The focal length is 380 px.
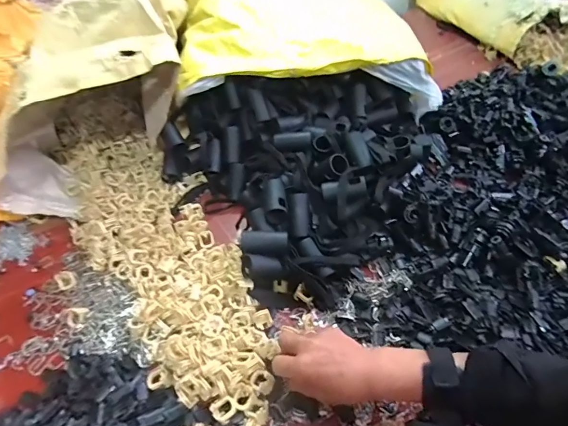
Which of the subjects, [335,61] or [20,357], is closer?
[20,357]

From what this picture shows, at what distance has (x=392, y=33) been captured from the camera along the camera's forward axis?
2.388 ft

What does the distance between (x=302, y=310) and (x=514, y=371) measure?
0.25 m

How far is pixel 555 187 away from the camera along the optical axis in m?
0.58

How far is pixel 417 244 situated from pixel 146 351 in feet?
1.23

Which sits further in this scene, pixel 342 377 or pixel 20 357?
pixel 20 357

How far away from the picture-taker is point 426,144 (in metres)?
0.63

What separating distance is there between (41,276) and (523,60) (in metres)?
1.04

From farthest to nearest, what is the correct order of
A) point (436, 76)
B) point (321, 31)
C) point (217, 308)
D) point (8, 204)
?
point (436, 76)
point (321, 31)
point (8, 204)
point (217, 308)

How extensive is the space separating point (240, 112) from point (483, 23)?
2.193 feet

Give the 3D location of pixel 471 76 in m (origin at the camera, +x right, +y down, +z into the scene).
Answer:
(0.418, -0.303, 0.818)

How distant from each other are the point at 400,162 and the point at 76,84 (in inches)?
18.05

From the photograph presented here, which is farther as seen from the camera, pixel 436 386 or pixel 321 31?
pixel 321 31

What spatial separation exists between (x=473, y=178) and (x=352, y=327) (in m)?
0.34

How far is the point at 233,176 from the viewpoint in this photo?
633mm

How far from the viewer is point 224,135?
646mm

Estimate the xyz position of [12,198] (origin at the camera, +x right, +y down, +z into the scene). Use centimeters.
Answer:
(-39.6, -2.2, 57.3)

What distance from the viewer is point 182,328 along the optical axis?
46.7 cm

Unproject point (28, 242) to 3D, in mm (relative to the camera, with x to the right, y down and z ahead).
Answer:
(-400, 46, 615)

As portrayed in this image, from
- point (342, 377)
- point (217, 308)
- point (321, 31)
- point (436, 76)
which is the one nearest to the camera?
point (342, 377)

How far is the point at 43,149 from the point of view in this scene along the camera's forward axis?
695 mm

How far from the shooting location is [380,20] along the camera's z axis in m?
0.77

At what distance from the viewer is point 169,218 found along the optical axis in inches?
24.40
